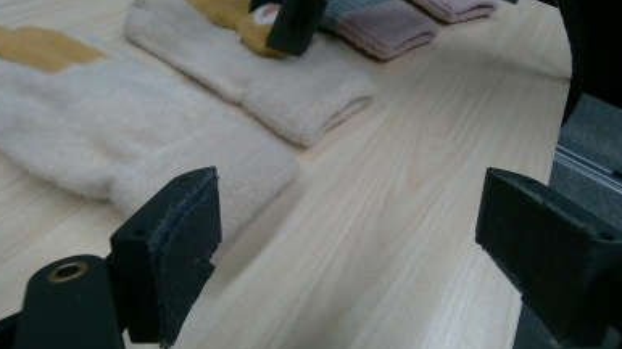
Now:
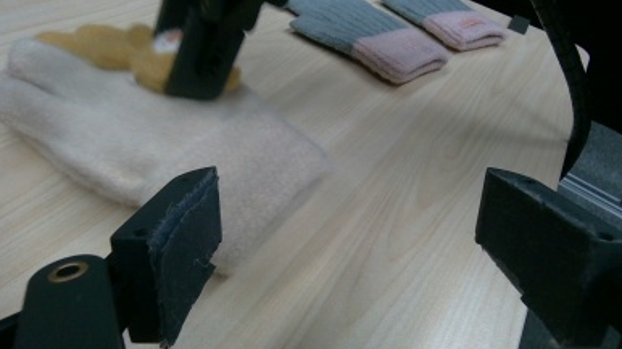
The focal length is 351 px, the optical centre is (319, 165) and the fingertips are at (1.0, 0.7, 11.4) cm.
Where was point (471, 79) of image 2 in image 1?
[462, 52]
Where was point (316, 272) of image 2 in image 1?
[301, 262]
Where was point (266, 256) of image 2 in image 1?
[247, 247]
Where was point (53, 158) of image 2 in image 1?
[10, 153]
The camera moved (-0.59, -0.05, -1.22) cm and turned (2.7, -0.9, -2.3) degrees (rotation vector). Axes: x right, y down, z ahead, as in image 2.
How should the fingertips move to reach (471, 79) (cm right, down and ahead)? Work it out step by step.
Match in image 1: (462, 52)
Lens distortion: small
Without the rotation = (462, 52) rotated by (-2.7, 0.9, 2.3) degrees = (471, 75)
Shift in y = 75 - 79 = -4 px, too small to triangulate
Estimated depth: about 31.1 cm
Right of the camera: about 13.6 cm
Down from the camera: about -7.7 cm
Offset = (right, down, depth) - fingertips = (13.6, -7.7, 31.1) - (1.0, 0.7, 11.4) = (12.6, -8.4, 19.7) cm
If I closed now, would that point be between the fingertips? no
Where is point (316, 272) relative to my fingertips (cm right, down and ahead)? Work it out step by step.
Match in image 1: (301, 262)
Lens distortion: small
Without the rotation = (301, 262) rotated by (-2.7, 0.9, 2.3) degrees = (302, 279)
Shift in x = 302 - 316 = -14 px
Pixels from centre = 302 - 319 = -17 px
Depth = (focal length * move right - pixels from centre * move ahead) / shift = (351 * (-0.59) - (-17) * (-1.22)) / (-14) = (-207.09 - 20.74) / (-14) = -227.83 / (-14) = 16.3 cm
Right of the camera = (x - centre x) * depth / focal length = (316 - 319) * 16.3 / 351 = -0.1 cm
Down from the camera = (y - centre y) * depth / focal length = (272 - 165) * 16.3 / 351 = 5.0 cm
Offset = (right, down, depth) - fingertips = (-0.1, 5.0, 16.3) - (1.0, 0.7, 11.4) = (-1.1, 4.3, 4.9) cm
If I closed now, would that point be between the fingertips? no
